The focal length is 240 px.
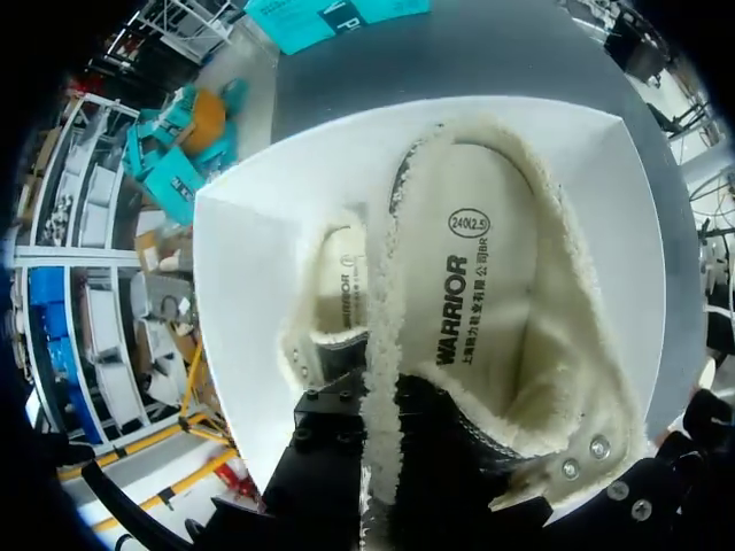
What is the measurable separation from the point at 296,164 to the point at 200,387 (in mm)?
1916

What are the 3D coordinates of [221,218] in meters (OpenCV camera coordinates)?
(-0.119, -0.050, 0.157)

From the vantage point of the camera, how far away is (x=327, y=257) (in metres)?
0.227

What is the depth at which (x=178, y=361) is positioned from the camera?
1.366m

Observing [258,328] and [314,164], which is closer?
[314,164]

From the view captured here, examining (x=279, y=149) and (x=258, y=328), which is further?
(x=258, y=328)

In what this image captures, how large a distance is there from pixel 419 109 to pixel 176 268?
1.553m

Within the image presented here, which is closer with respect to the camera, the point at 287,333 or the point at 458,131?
the point at 458,131

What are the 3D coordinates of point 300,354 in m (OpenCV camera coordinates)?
(-0.058, 0.056, 0.178)

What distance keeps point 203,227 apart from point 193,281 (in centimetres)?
119.2

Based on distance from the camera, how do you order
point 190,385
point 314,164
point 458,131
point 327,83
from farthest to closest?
point 190,385
point 327,83
point 314,164
point 458,131

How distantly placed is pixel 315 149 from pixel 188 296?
1.307 metres

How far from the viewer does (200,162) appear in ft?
3.429

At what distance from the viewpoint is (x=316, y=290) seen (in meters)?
0.223

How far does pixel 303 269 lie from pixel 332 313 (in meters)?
0.051

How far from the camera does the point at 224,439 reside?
3.427 feet

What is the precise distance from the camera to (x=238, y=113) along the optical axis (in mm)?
1193

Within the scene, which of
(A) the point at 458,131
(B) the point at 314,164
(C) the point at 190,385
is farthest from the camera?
(C) the point at 190,385

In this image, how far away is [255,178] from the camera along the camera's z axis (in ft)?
0.461

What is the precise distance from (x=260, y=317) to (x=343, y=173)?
14.1 centimetres

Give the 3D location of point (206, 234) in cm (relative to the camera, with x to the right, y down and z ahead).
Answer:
(-12.2, -3.5, 14.2)

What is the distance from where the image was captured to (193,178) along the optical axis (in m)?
0.966

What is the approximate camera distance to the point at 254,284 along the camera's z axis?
195 millimetres
